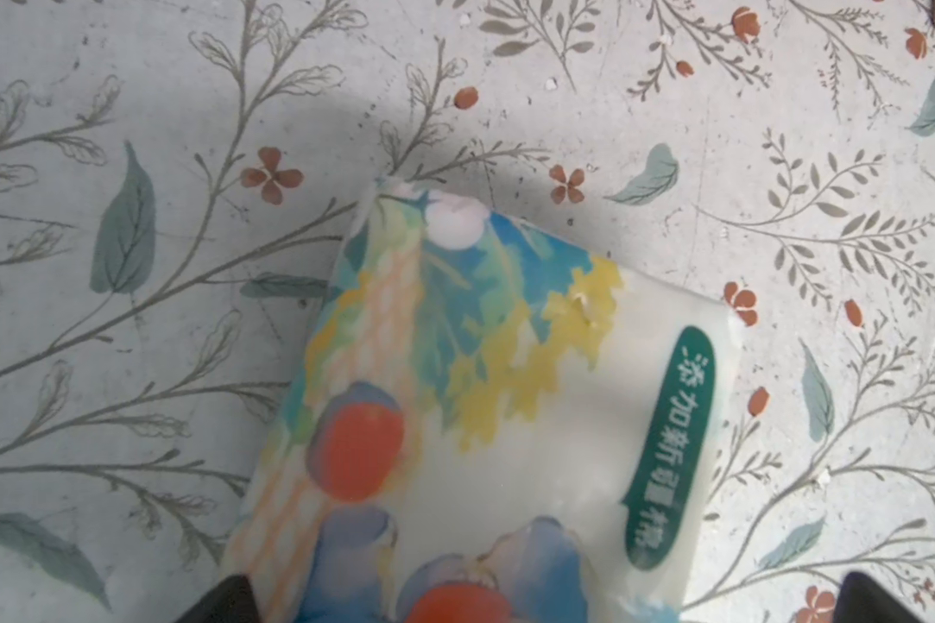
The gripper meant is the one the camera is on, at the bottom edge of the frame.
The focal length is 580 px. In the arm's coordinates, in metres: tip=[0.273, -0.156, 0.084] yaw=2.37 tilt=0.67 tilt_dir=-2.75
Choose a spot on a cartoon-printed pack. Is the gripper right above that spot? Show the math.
Cartoon-printed pack: pixel (478, 477)
Spot straight below the gripper: (523, 577)
Gap right in the picture ≈ -0.008 m
Gap up in the picture ≈ 0.017 m
Picture right, in the arm's axes = (cos(yaw), sin(yaw)) = (cos(2.37), sin(2.37)) = (-0.717, 0.697)
Picture up, in the arm's axes = (-sin(yaw), cos(yaw)) = (-0.697, -0.717)
Move = gap right * picture right + gap up * picture up = -0.008 * (-0.717, 0.697) + 0.017 * (-0.697, -0.717) = (-0.006, -0.018) m
Target = tip + move = (0.273, -0.156) + (-0.006, -0.018) = (0.267, -0.174) m
Length of the move = sqrt((-0.006)^2 + (-0.018)^2) = 0.019 m
Lined up (within 0.02 m)? 0.019 < 0.02, so yes
